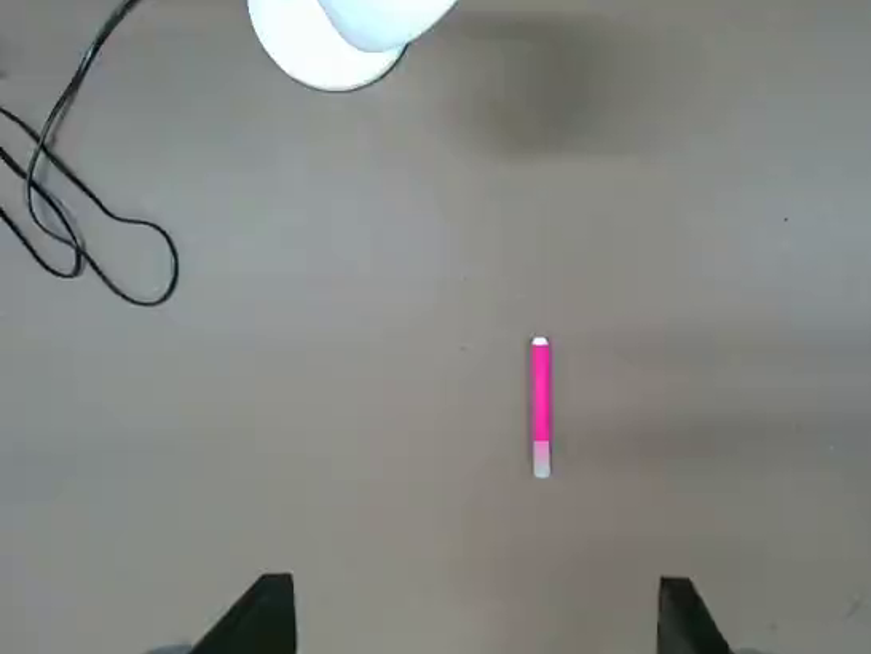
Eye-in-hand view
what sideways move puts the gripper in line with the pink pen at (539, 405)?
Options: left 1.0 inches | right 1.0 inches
right 1.0 inches
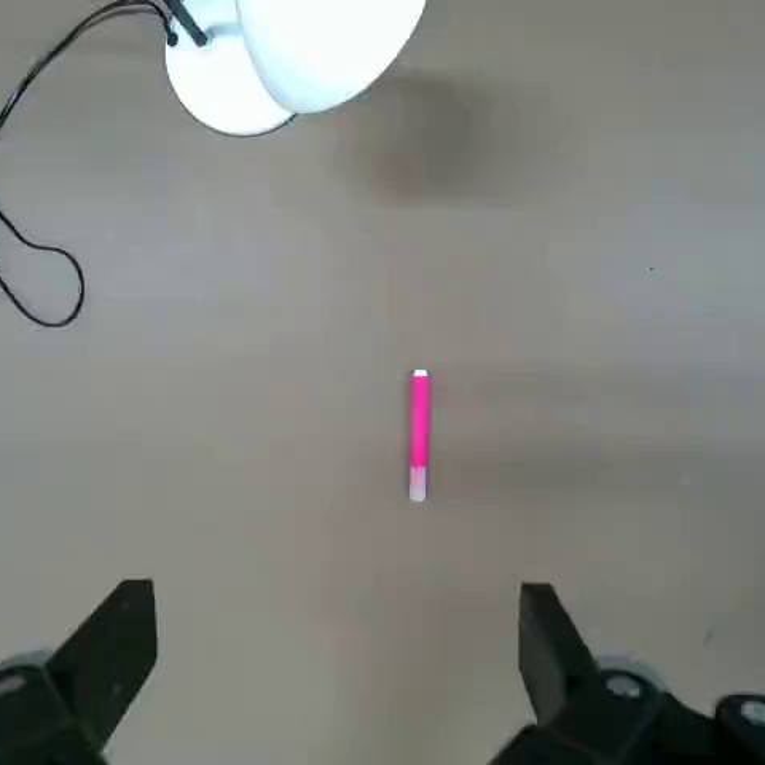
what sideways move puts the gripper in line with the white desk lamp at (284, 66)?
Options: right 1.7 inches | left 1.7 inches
left 1.7 inches
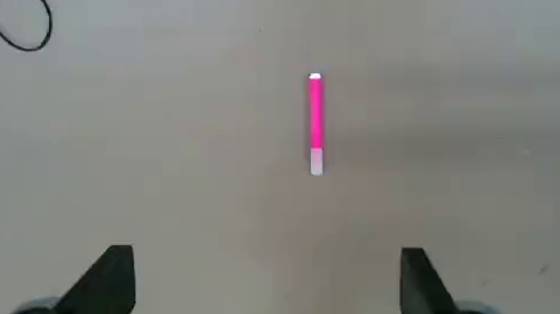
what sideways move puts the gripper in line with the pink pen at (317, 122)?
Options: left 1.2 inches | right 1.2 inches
right 1.2 inches
